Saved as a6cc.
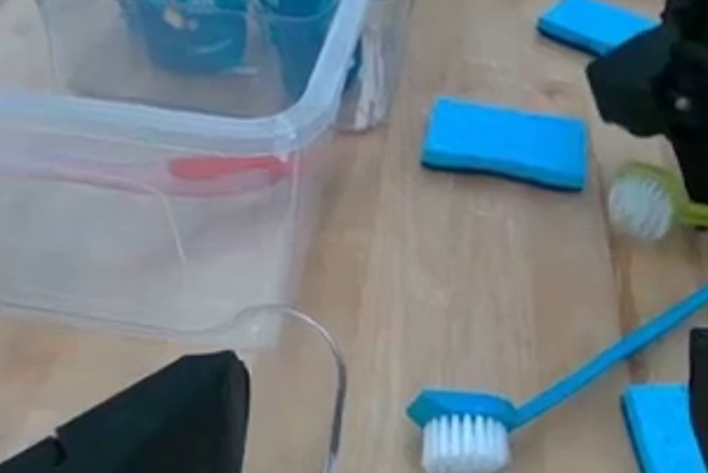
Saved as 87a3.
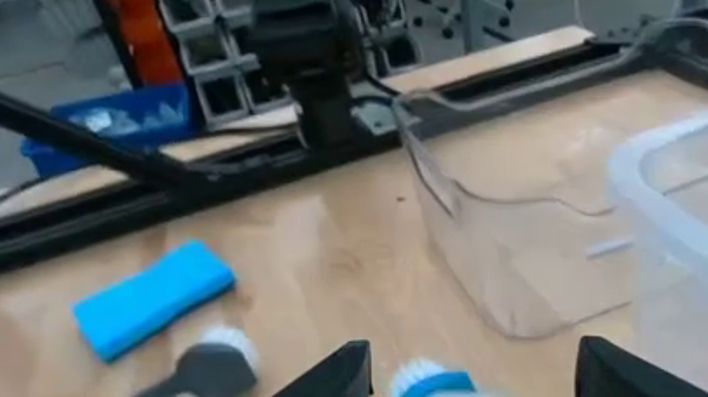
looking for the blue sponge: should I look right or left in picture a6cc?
Right
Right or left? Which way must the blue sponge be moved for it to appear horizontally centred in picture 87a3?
Right
